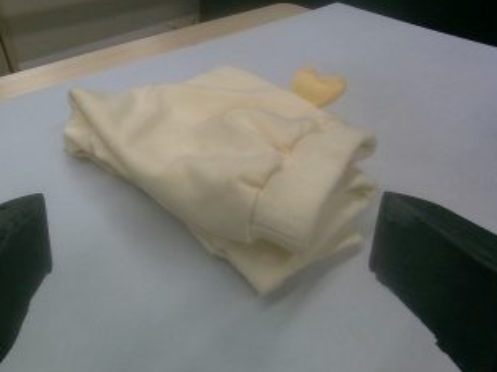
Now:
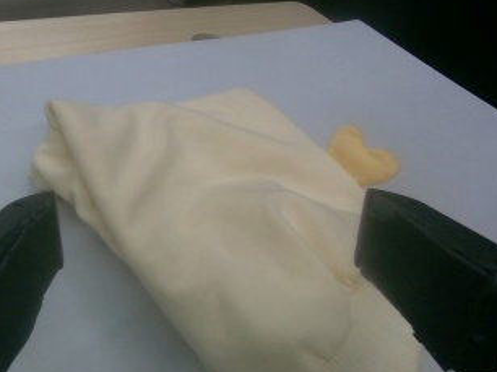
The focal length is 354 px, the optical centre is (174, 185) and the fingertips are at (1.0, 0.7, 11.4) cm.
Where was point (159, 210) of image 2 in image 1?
[152, 140]
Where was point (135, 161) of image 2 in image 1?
[133, 116]
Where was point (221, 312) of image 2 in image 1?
[190, 177]
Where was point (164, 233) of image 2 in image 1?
[154, 149]
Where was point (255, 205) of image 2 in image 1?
[218, 121]
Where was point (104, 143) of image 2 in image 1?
[110, 109]
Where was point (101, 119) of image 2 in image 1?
[108, 97]
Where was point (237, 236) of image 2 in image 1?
[206, 142]
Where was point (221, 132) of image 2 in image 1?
[201, 92]
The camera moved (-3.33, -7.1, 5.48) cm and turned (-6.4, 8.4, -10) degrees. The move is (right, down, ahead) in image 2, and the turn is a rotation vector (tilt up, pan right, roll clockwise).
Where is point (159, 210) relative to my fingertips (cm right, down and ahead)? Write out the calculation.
In image 1: (152, 140)
Lens distortion: small
With the camera's turn undone = (152, 140) rotated by (6.4, -8.4, 10) degrees = (110, 90)
Parallax in y = 90 − 210 = -120 px
Pixels from centre = 90 − 185 = -95 px
Depth = (focal length × move down − pixels from centre × move ahead) ÷ parallax = (354 × (-7.1) − (-95) × 5.48) ÷ (-120) = (-2513.4 − (-520.6)) ÷ (-120) = -1992.8 ÷ (-120) = 16.6 cm
Right of the camera = (x − centre x) × depth ÷ focal length = (159 − 174) × 16.6 ÷ 354 = -0.7 cm
Down from the camera = (y − centre y) × depth ÷ focal length = (210 − 185) × 16.6 ÷ 354 = 1.2 cm
From the fingertips = (right, down, depth) − fingertips = (-0.7, 1.2, 16.6) − (1.0, 0.7, 11.4) = (-1.7, 0.5, 5.2) cm
Between the fingers? no
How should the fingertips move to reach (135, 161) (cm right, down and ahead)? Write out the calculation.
In image 1: (133, 116)
Lens distortion: small
With the camera's turn undone = (133, 116) rotated by (6.4, -8.4, 10) degrees = (94, 60)
Parallax in y = 60 − 161 = -101 px
Pixels from centre = 60 − 185 = -125 px
Depth = (focal length × move down − pixels from centre × move ahead) ÷ parallax = (354 × (-7.1) − (-125) × 5.48) ÷ (-101) = (-2513.4 − (-685)) ÷ (-101) = -1828.4 ÷ (-101) = 18.1 cm
Right of the camera = (x − centre x) × depth ÷ focal length = (135 − 174) × 18.1 ÷ 354 = -2.0 cm
Down from the camera = (y − centre y) × depth ÷ focal length = (161 − 185) × 18.1 ÷ 354 = -1.2 cm
From the fingertips = (right, down, depth) − fingertips = (-2.0, -1.2, 18.1) − (1.0, 0.7, 11.4) = (-3.0, -1.9, 6.7) cm
Between the fingers? no
